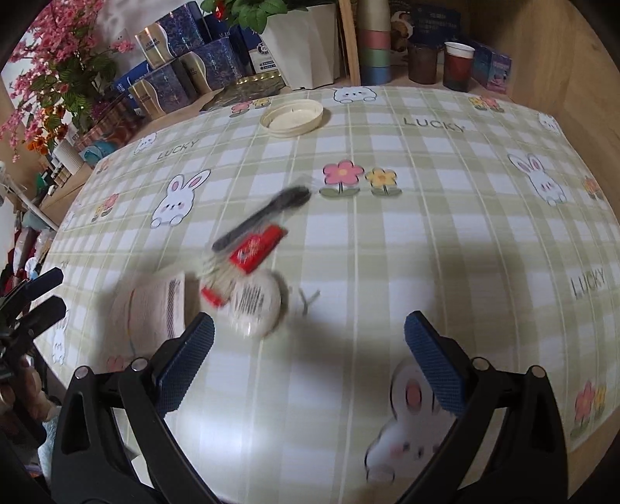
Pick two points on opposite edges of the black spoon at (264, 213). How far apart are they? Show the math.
Physical size ≈ 10.2 cm
Edges: (213, 242), (308, 189)
Size in pixels = sqrt((308 - 213)^2 + (242 - 189)^2) = 109 px
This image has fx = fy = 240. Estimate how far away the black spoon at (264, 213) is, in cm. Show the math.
Distance from the camera = focal length * physical size / size in pixels = 240 * 10.2 / 109 = 22.5 cm
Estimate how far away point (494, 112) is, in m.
0.272
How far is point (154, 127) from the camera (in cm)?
55.7
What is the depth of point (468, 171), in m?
0.210
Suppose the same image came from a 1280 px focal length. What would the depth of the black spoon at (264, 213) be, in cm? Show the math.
Distance from the camera = focal length * physical size / size in pixels = 1280 * 10.2 / 109 = 119.8 cm
